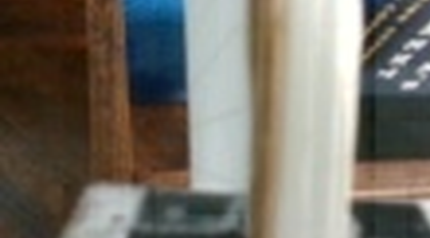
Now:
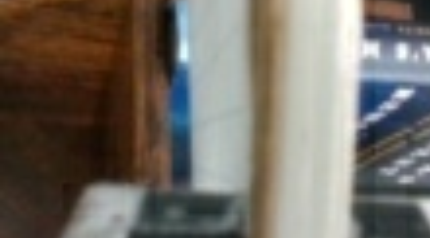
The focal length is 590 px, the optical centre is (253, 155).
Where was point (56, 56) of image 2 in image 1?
out of view
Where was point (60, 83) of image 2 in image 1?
out of view
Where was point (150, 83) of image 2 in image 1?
out of view
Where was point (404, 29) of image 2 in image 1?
out of view
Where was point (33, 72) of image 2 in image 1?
out of view
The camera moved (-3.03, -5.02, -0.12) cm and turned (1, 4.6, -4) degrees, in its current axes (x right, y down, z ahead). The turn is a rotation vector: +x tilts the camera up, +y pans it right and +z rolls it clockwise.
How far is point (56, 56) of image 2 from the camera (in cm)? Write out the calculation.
In image 1: out of view, so can't triangulate
Estimated depth ≈ 27.3 cm
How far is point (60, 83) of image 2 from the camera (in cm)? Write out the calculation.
In image 1: out of view, so can't triangulate
Estimated depth ≈ 30.1 cm
